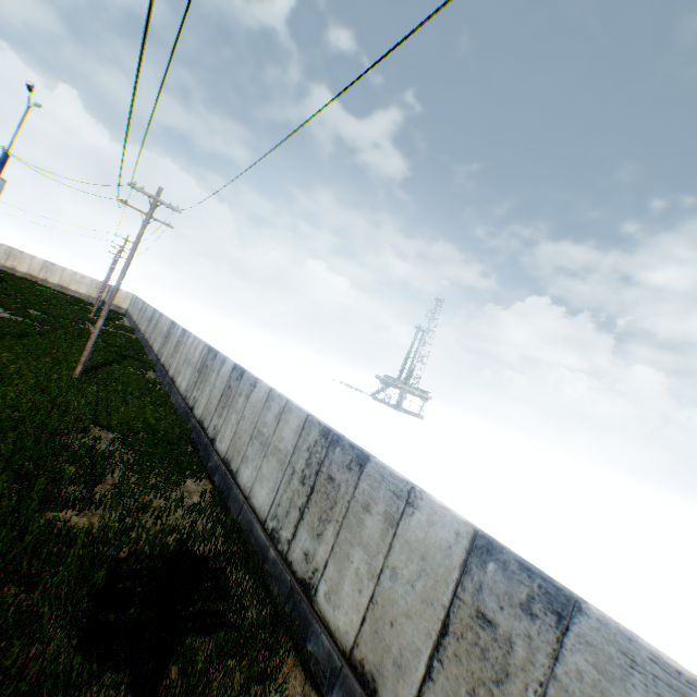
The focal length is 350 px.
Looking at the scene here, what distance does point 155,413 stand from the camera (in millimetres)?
15352

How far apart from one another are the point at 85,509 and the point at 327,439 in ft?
18.4

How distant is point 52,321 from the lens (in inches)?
1037

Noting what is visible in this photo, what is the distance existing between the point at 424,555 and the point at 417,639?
1.05m

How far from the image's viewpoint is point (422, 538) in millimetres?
5359

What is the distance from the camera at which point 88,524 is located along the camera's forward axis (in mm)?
7047

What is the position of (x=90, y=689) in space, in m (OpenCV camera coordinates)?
(-3.13, 4.15, 4.23)

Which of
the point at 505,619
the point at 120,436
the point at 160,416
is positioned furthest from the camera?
the point at 160,416

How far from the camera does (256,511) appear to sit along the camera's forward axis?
901cm

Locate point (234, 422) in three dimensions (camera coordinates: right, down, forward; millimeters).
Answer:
(-3865, 2497, 11836)

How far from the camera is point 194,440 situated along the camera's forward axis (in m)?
14.0

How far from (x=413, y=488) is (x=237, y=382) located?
873 cm

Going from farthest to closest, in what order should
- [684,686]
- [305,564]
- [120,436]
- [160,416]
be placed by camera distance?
1. [160,416]
2. [120,436]
3. [305,564]
4. [684,686]

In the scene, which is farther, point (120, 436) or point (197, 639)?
point (120, 436)

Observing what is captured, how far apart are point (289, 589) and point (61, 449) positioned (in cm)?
737

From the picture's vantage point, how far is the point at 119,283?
642 inches

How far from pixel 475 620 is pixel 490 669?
467mm

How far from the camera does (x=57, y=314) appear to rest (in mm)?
30219

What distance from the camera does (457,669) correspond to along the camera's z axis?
4.41 meters

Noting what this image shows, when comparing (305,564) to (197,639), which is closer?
(197,639)

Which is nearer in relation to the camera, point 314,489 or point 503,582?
point 503,582

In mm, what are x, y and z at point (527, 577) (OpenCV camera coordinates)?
(2151, 2752, 4184)

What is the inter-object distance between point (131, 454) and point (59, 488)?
3439 mm
